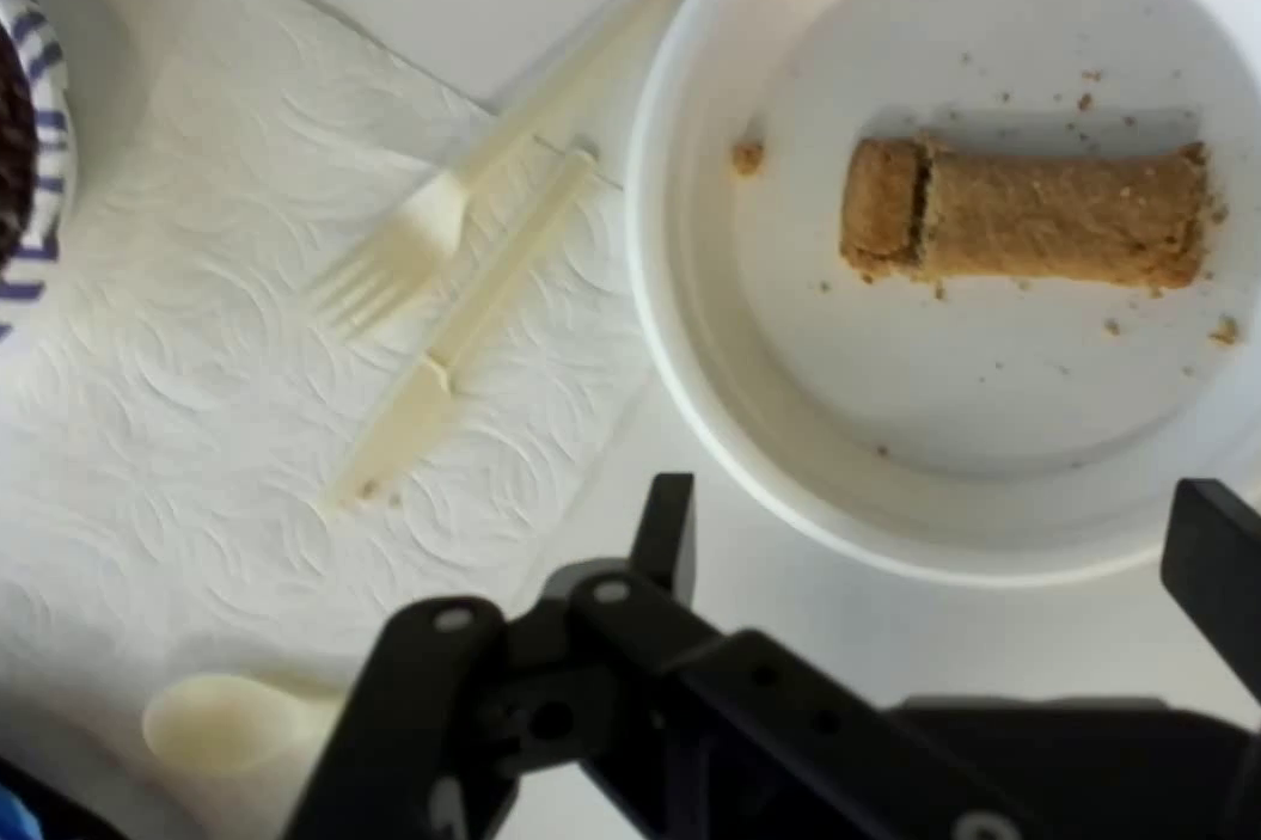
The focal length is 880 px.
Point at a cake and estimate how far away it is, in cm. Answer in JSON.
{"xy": [1044, 218], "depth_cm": 25.0}
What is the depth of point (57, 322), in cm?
29.0
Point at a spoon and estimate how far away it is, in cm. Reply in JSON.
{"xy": [226, 724], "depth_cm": 30.4}
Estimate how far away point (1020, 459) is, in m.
0.275
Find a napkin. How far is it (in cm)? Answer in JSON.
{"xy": [219, 427], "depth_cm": 29.1}
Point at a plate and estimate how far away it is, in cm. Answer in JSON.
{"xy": [1008, 390], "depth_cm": 27.2}
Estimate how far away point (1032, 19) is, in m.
0.256
